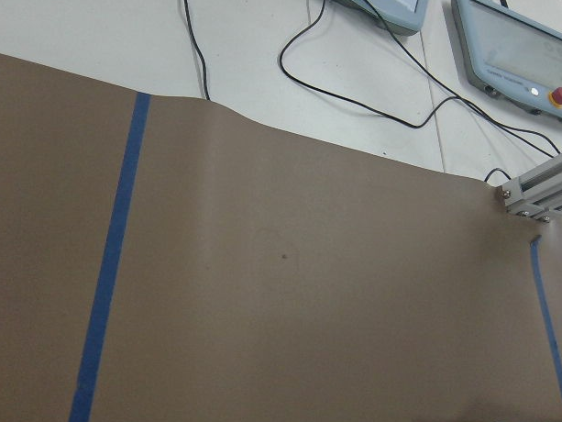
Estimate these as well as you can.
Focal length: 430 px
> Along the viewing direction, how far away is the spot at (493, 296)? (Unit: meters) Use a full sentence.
The distance between the lens and the spot at (493, 296) is 0.390 m.
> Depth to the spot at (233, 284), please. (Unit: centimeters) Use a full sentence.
Seen from the camera, the spot at (233, 284) lies at a depth of 29.8 cm.
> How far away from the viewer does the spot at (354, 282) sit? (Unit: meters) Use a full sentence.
Along the camera's viewing axis, the spot at (354, 282) is 0.338 m out.
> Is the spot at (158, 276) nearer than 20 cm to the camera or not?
No
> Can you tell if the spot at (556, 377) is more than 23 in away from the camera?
No
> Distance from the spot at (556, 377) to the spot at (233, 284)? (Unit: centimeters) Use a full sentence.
As the crow flies, the spot at (233, 284) to the spot at (556, 377) is 31.0 cm.
